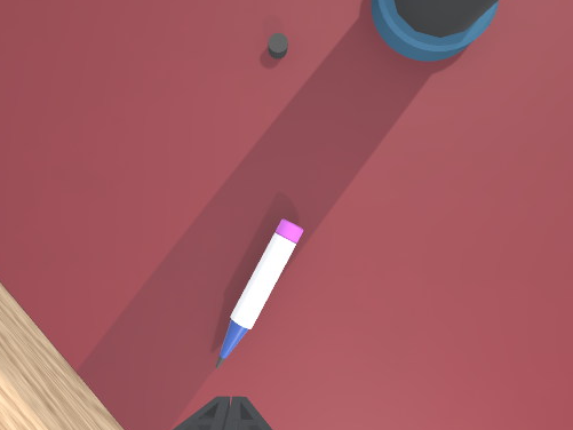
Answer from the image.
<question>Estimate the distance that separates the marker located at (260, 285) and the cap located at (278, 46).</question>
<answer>Best guess: 179 mm.</answer>
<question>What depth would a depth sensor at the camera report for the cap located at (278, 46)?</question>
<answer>Roughly 278 mm from the viewpoint.</answer>
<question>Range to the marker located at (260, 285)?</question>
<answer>The camera is 269 mm from the marker located at (260, 285).</answer>
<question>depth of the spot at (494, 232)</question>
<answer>Looks like 299 mm.</answer>
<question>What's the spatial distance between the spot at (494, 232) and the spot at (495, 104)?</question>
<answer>I get 100 mm.</answer>
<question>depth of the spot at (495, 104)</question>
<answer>The spot at (495, 104) sits about 300 mm away.</answer>
